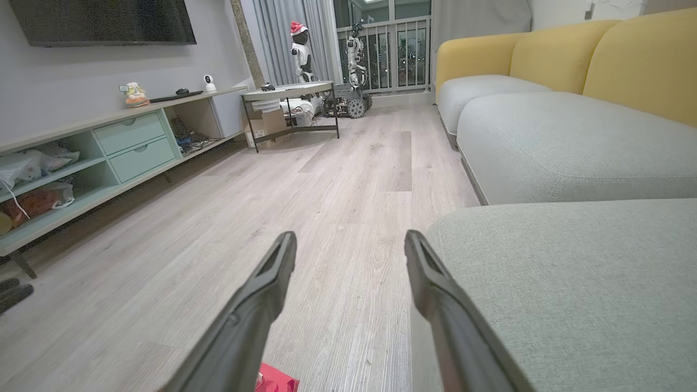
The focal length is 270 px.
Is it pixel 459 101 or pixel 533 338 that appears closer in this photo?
pixel 533 338

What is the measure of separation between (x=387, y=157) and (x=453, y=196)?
665 millimetres

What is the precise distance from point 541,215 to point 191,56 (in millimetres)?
2742

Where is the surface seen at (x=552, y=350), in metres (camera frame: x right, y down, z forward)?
(0.188, 0.142, 0.246)

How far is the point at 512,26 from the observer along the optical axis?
272.2 centimetres

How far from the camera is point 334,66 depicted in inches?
139.12

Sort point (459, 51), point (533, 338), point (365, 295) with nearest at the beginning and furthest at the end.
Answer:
1. point (533, 338)
2. point (365, 295)
3. point (459, 51)

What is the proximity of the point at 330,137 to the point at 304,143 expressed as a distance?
242 millimetres

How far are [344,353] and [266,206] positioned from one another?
0.915 m

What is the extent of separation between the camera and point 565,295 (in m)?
0.292

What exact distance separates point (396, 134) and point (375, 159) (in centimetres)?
61.5

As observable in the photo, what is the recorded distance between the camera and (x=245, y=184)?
67.31 inches

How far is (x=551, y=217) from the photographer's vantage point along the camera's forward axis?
1.389ft

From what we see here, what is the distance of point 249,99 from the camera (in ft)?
7.162

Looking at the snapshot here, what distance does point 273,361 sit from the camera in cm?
64.3

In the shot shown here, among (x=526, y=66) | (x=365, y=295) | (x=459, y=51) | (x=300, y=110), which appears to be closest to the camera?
(x=365, y=295)

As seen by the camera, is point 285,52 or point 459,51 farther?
point 285,52

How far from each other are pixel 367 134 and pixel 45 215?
2061 millimetres

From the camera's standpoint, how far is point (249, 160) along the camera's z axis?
2146 mm

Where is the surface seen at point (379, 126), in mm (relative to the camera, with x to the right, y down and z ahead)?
(300, -665, 2610)

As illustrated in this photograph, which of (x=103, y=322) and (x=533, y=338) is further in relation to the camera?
(x=103, y=322)

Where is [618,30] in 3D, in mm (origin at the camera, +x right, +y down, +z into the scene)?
(1179, -727, 1134)

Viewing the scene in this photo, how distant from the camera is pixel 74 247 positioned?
1.264 metres
